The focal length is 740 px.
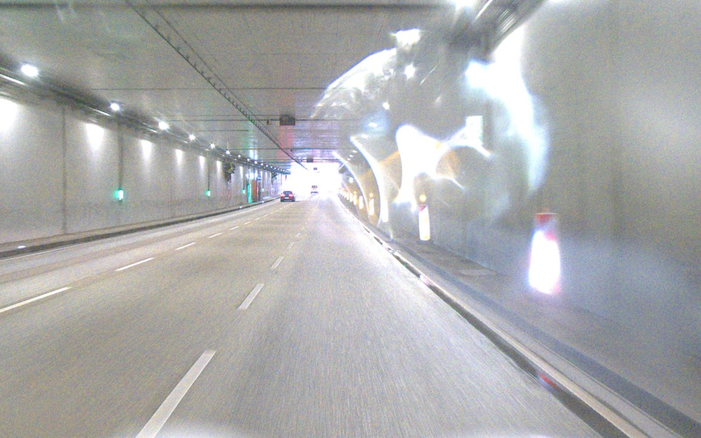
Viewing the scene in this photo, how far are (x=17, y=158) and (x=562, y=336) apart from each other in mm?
18783

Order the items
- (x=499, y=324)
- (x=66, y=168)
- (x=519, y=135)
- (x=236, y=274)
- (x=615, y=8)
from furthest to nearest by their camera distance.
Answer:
(x=66, y=168) > (x=236, y=274) > (x=519, y=135) > (x=499, y=324) > (x=615, y=8)

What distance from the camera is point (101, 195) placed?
3012 centimetres

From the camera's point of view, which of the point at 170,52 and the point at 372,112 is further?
the point at 372,112

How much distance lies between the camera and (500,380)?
6500 millimetres

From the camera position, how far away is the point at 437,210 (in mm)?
22617

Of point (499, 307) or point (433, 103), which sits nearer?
point (499, 307)

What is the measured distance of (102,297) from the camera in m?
11.7

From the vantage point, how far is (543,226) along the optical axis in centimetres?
1019

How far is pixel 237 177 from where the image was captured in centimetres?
7545

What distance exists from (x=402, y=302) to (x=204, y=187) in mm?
45746

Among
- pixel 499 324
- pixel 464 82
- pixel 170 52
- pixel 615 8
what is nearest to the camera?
pixel 615 8

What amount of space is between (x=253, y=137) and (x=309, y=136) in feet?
12.2

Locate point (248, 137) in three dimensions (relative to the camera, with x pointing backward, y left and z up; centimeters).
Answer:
(-4859, 669, 515)

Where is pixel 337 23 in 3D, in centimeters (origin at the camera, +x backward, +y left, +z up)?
(-1626, 28, 411)

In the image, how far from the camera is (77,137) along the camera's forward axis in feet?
89.3

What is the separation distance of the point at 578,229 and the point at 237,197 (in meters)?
66.8

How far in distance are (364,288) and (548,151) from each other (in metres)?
4.03

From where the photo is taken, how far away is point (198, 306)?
10592mm

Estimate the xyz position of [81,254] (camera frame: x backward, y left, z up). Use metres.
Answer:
(-19.74, 7.17, -0.90)

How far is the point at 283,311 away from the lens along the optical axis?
10.2 meters

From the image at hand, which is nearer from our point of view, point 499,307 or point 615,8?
point 615,8

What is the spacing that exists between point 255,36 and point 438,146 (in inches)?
276
